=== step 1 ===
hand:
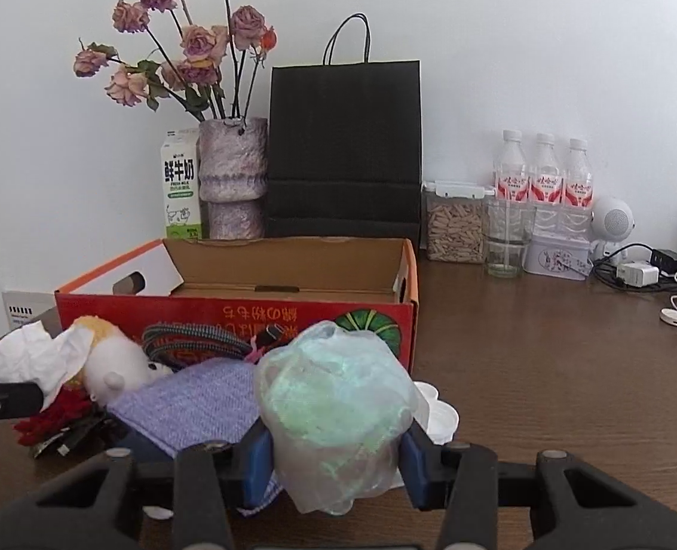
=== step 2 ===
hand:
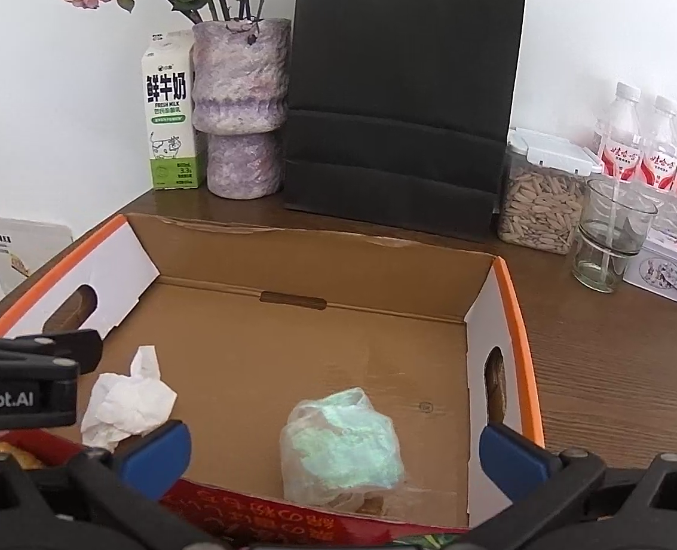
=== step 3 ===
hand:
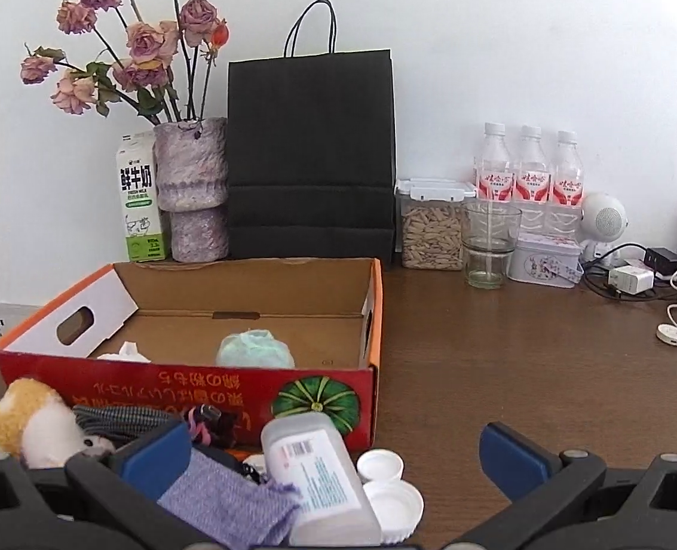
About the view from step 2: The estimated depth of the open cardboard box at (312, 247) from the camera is 368 millimeters.
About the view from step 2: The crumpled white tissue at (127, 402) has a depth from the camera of 245 millimeters.
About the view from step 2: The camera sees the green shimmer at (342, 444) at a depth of 201 millimeters.
